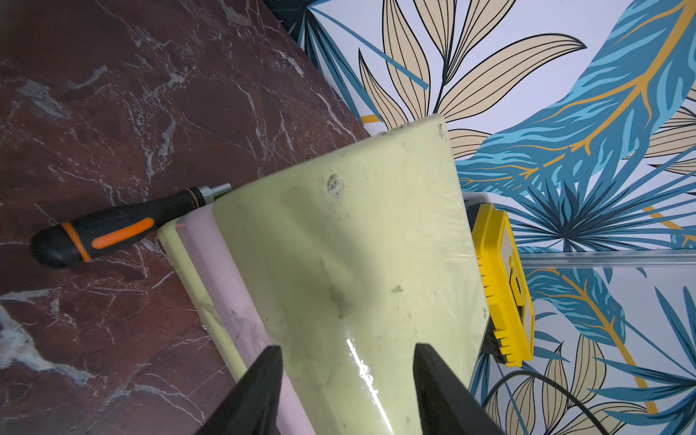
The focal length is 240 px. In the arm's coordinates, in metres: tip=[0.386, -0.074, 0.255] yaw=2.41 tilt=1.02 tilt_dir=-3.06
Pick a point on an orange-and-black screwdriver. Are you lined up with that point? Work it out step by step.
Orange-and-black screwdriver: pixel (69, 243)
Spot straight below the gripper: (311, 343)
Offset right in the picture: about -0.080 m
Offset up in the picture: about 0.049 m
Picture right, in the arm's axes = (cos(yaw), sin(yaw)) = (cos(2.41), sin(2.41)) = (-0.744, 0.668)
Picture up, in the arm's axes = (-sin(yaw), cos(yaw)) = (-0.668, -0.744)
Move = offset right * picture right + offset up * picture up = -0.080 * (-0.744, 0.668) + 0.049 * (-0.668, -0.744) = (0.027, -0.090) m
Target = tip + move = (0.386, -0.074) + (0.027, -0.090) = (0.413, -0.164) m
Distance to move = sqrt(0.027^2 + (-0.090)^2) = 0.094 m
Lined up (within 0.02 m)? 0.094 >= 0.02, so no
